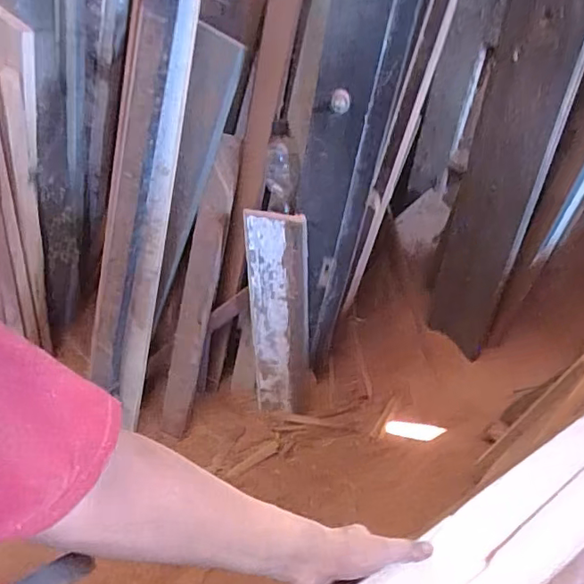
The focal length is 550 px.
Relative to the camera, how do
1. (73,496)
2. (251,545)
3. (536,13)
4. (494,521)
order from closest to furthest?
(73,496), (251,545), (494,521), (536,13)

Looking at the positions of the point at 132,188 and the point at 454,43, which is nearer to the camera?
the point at 132,188

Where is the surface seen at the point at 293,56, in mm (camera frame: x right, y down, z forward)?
(3, -499, 1185)

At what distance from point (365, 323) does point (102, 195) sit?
85.0 centimetres

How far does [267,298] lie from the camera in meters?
1.297

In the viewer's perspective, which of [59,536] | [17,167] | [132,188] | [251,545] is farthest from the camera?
[17,167]

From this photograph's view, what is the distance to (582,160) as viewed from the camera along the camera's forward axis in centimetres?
108.3

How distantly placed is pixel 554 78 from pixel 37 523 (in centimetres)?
113.1

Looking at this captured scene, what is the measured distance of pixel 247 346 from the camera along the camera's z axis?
1.415 m

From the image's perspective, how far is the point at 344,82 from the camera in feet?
3.408

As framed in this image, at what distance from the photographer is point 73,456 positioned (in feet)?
0.932

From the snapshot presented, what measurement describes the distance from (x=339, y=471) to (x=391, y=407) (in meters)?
0.229

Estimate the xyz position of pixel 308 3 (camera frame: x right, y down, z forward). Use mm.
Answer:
(32, -559, 1084)

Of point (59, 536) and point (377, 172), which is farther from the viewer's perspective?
point (377, 172)

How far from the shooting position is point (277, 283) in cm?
127.1

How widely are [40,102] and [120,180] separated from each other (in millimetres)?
341

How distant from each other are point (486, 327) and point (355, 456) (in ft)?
1.646

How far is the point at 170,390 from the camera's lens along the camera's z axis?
4.627ft

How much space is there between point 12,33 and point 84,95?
0.288 meters

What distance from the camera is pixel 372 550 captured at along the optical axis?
20.16 inches

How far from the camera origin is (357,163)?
3.558ft

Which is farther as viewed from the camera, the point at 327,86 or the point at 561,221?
the point at 561,221

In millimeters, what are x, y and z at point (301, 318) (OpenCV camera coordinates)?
(23, 65, 1319)
